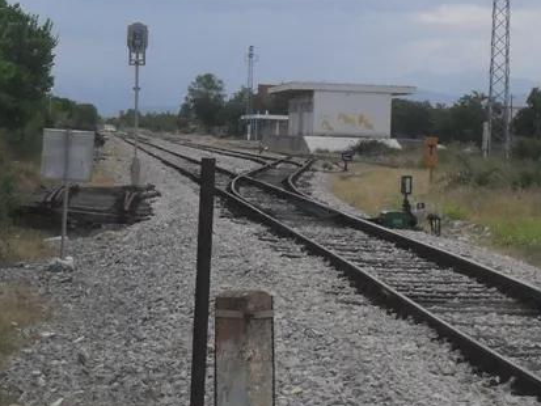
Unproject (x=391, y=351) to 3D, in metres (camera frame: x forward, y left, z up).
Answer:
(11.07, -0.95, -1.17)

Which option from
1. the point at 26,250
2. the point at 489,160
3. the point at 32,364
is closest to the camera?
the point at 32,364

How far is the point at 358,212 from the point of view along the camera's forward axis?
99.2 ft

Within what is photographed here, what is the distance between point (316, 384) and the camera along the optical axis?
971 centimetres

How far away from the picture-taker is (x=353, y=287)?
51.0ft

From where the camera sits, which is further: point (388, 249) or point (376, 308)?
point (388, 249)

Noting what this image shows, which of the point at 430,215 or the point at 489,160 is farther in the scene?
the point at 489,160

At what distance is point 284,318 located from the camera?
12769 mm

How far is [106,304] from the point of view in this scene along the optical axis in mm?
14691

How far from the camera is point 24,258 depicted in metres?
19.2

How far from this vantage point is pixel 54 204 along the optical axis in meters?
23.5

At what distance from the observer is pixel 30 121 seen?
2022 inches

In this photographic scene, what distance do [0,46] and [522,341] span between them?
125ft

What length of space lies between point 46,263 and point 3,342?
5.96 meters

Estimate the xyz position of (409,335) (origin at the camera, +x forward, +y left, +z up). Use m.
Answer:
(12.14, -1.20, -1.15)

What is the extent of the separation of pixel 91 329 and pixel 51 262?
4.89 m

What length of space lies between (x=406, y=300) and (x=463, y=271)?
366cm

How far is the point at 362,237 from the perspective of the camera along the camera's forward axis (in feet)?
72.7

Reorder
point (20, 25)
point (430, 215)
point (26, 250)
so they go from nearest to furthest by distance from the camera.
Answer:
point (26, 250)
point (430, 215)
point (20, 25)

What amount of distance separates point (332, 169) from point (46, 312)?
41.4 metres

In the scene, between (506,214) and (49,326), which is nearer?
(49,326)

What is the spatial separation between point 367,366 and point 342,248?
32.5ft

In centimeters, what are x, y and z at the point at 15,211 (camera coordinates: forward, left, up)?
(2295, 414, -14)
